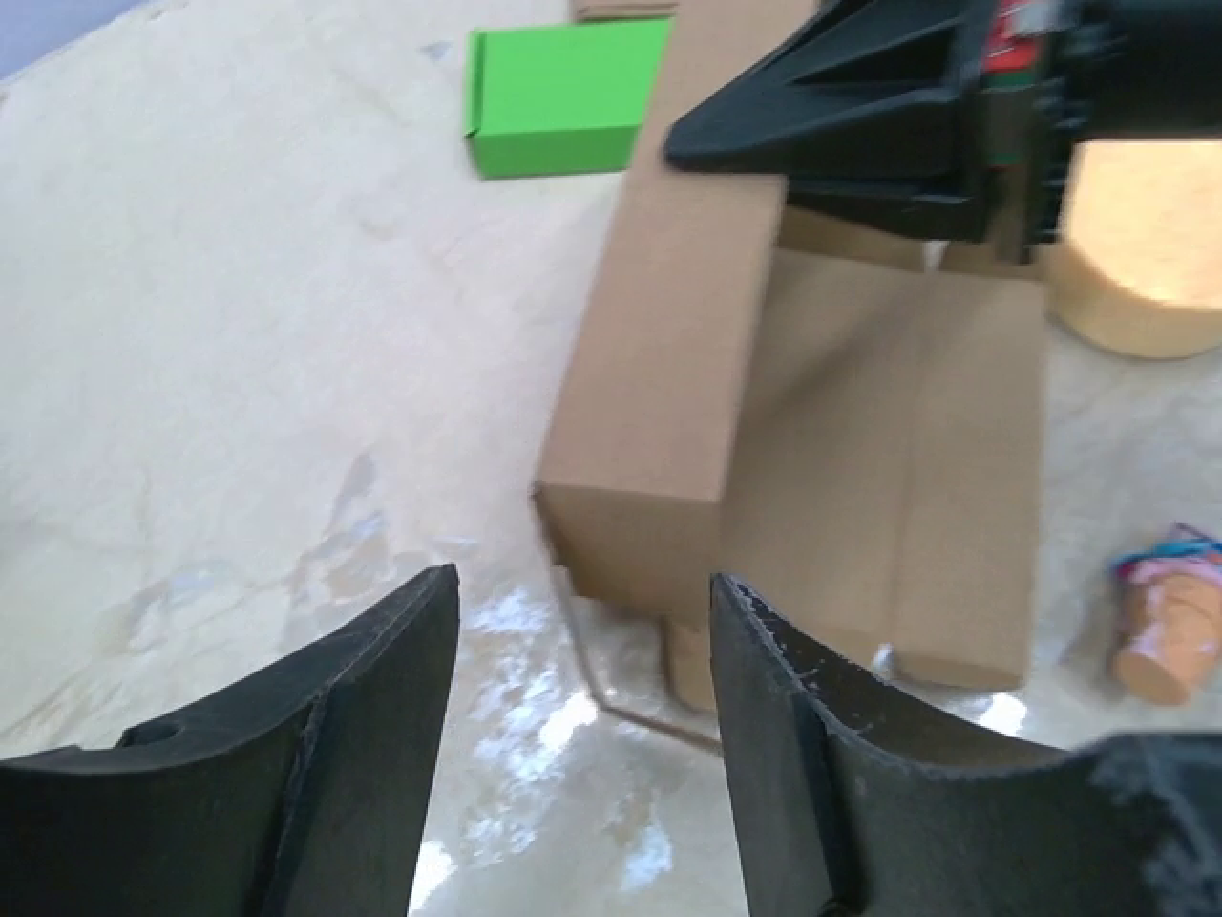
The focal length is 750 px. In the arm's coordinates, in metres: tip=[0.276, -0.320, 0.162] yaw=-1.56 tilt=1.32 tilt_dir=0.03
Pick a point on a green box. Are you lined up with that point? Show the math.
Green box: at (558, 94)
Going straight down, the gripper lands at: (622, 710)
Offset right in the picture ≈ -0.030 m
Offset up in the picture ≈ 0.297 m
Picture right, in the arm's axes = (cos(yaw), sin(yaw)) = (cos(-1.56), sin(-1.56)) = (0.011, -1.000)
Picture up, in the arm's axes = (-sin(yaw), cos(yaw)) = (1.000, 0.011)
Move = offset right · picture right + offset up · picture up = -0.030 · (0.011, -1.000) + 0.297 · (1.000, 0.011) = (0.297, 0.033) m
Goal = tip + move = (0.276, -0.320) + (0.297, 0.033) = (0.573, -0.287) m
Length of the move = √(0.297² + 0.033²) = 0.299 m
Lined up (within 0.02 m)? 0.299 ≥ 0.02, so no
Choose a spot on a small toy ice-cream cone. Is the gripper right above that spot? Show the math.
Small toy ice-cream cone: at (1169, 654)
Going straight down, the gripper lands at: (622, 710)
Offset right in the picture ≈ 0.184 m
Offset up in the picture ≈ 0.009 m
Picture right, in the arm's axes = (cos(yaw), sin(yaw)) = (cos(-1.56), sin(-1.56)) = (0.011, -1.000)
Picture up, in the arm's axes = (-sin(yaw), cos(yaw)) = (1.000, 0.011)
Move = offset right · picture right + offset up · picture up = 0.184 · (0.011, -1.000) + 0.009 · (1.000, 0.011) = (0.011, -0.184) m
Goal = tip + move = (0.276, -0.320) + (0.011, -0.184) = (0.287, -0.504) m
Length of the move = √(0.011² + (-0.184)²) = 0.184 m
Lined up (within 0.02 m)? 0.184 ≥ 0.02, so no
